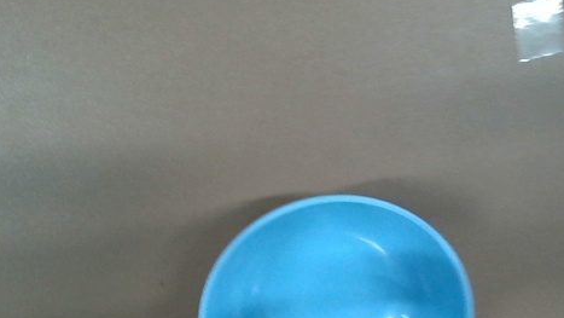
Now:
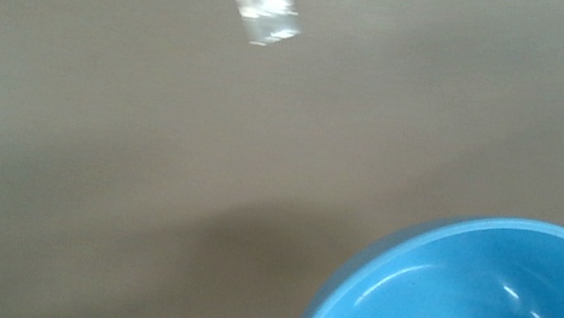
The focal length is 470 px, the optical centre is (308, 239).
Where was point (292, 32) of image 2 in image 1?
[557, 50]
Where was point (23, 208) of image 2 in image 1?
[281, 197]
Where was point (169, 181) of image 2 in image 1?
[414, 186]
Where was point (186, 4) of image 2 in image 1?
[464, 19]
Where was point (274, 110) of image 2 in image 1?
[526, 127]
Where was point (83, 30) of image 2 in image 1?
[368, 38]
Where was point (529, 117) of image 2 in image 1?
out of view
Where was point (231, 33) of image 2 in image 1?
[500, 48]
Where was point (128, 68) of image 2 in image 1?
[399, 75]
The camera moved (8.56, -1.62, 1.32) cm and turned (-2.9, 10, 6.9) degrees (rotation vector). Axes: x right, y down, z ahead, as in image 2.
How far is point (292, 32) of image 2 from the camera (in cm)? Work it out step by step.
In image 1: (557, 50)
Lens distortion: small
Without the rotation = (557, 50) rotated by (2.9, -10, -6.9) degrees = (440, 13)
Disparity in x = 440 - 292 = 148 px
Pixels from centre = 440 - 308 = 132 px
Depth = (focal length * move right - pixels from centre * move ahead) / disparity = (470 * 8.56 - 132 * 1.32) / 148 = (4023.2 - 174.24) / 148 = 3848.96 / 148 = 26.0 cm
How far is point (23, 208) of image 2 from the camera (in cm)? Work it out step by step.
In image 1: (281, 197)
Lens distortion: small
Without the rotation = (281, 197) rotated by (2.9, -10, -6.9) degrees = (190, 180)
Disparity in x = 190 - 23 = 167 px
Pixels from centre = 190 - 308 = -118 px
Depth = (focal length * move right - pixels from centre * move ahead) / disparity = (470 * 8.56 - (-118) * 1.32) / 167 = (4023.2 - (-155.76)) / 167 = 4178.96 / 167 = 25.0 cm
